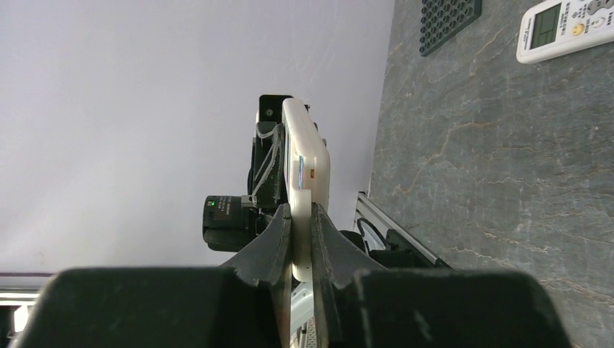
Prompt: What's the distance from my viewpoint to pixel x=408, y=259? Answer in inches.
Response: Roughly 18 in.

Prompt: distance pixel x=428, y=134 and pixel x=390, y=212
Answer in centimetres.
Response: About 18 cm apart.

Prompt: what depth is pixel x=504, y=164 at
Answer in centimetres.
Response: The depth is 32 cm.

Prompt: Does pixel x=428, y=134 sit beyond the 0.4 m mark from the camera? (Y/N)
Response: Y

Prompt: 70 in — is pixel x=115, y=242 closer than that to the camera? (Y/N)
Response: Y

